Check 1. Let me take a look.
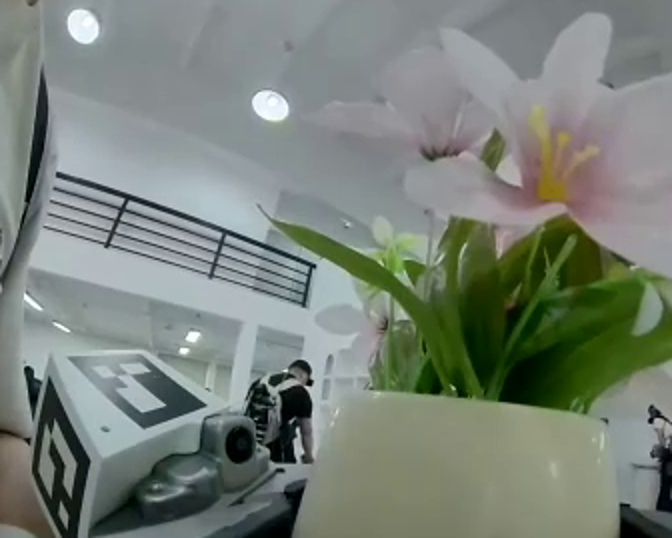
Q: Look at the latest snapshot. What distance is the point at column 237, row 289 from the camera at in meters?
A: 4.58 m
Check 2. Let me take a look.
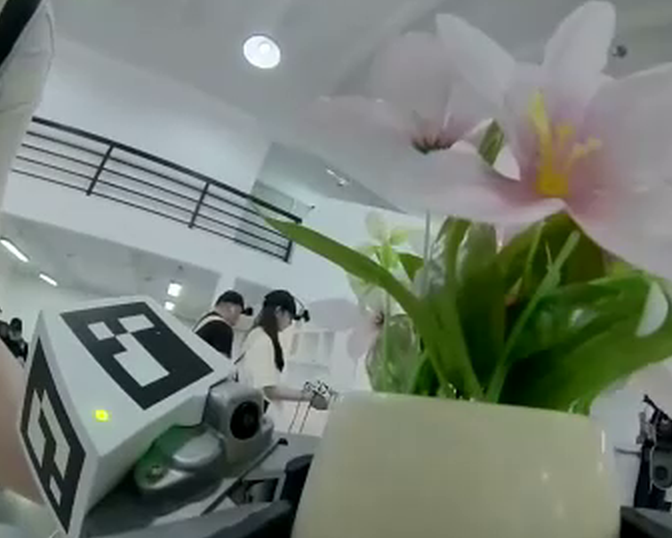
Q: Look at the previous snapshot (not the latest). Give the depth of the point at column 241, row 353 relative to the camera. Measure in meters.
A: 4.24 m
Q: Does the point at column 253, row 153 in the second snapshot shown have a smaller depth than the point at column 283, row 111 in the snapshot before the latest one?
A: no
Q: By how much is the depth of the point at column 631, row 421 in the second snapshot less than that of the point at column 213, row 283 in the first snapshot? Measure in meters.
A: 2.63 m
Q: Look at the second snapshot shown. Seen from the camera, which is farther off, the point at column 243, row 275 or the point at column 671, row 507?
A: the point at column 243, row 275
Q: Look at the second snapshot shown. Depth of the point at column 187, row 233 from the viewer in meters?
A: 4.40 m
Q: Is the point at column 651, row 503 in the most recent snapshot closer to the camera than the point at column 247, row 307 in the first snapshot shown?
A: yes
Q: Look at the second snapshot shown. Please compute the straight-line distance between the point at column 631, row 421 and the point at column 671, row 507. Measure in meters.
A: 1.09 m
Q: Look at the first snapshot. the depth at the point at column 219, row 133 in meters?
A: 4.86 m
